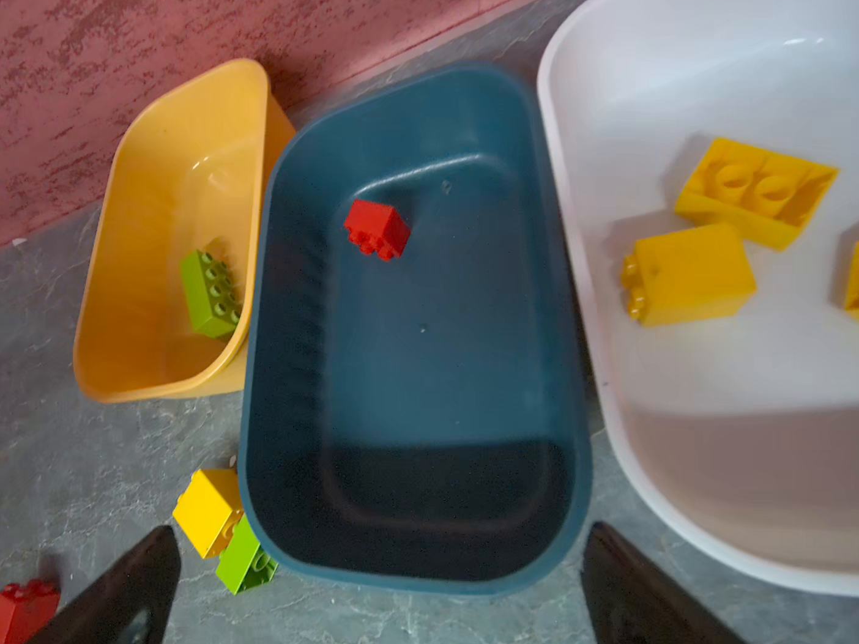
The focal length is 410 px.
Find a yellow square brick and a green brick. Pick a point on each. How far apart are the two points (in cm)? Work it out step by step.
Yellow square brick: pixel (207, 512), depth ~ 25.5 cm
Green brick: pixel (216, 310), depth ~ 30.2 cm
Gap across the image ~ 11.8 cm
Depth gap = 30.2 - 25.5 = 4.7 cm
Distance = sqrt(gap across the image**2 + depth gap**2) = sqrt(11.8**2 + 4.7**2) = 12.7 cm
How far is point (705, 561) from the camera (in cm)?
17.8
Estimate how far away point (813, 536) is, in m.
0.152
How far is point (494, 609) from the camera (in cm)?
20.5
